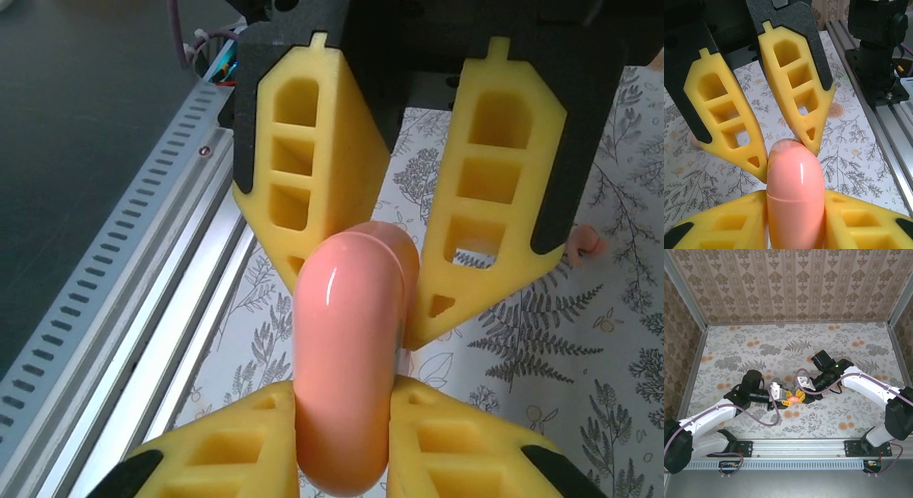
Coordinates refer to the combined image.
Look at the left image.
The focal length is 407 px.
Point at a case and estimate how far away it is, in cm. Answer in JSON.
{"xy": [348, 343], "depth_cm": 7.4}
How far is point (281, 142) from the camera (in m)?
0.093
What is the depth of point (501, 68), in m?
0.074
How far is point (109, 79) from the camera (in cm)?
41.9
